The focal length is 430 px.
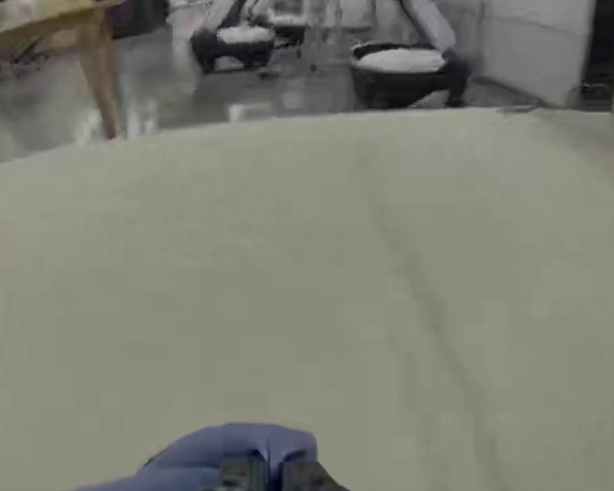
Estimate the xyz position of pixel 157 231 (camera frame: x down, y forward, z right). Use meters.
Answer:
(-0.019, 0.500, -0.180)

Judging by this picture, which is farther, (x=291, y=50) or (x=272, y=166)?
(x=291, y=50)

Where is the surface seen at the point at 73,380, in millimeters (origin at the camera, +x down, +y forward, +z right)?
(110, 307, -190)

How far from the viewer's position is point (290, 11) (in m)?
4.582

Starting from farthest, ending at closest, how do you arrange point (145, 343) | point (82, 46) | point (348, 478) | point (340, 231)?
1. point (82, 46)
2. point (340, 231)
3. point (145, 343)
4. point (348, 478)

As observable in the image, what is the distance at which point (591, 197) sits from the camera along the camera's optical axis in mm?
584

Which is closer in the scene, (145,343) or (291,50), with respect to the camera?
(145,343)

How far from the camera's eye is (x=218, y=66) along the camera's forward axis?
3.307 metres

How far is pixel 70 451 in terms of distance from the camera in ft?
0.828

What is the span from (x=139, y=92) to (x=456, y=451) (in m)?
3.579

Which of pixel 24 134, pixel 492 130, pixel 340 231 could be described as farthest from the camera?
pixel 24 134

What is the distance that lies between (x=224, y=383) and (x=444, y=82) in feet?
7.863

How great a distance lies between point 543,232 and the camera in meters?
0.495

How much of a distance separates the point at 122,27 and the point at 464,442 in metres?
8.118

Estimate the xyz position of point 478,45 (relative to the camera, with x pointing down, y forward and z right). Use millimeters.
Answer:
(-1594, 3066, 1385)

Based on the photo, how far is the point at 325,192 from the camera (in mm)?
580

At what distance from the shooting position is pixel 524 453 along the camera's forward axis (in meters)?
0.255

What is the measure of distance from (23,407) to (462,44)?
12.466 ft

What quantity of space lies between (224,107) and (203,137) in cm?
199.9

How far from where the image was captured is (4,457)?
23.9 cm

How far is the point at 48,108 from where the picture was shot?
3259mm

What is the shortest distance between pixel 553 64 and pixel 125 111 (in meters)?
2.945

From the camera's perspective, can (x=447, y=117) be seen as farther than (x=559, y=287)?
Yes
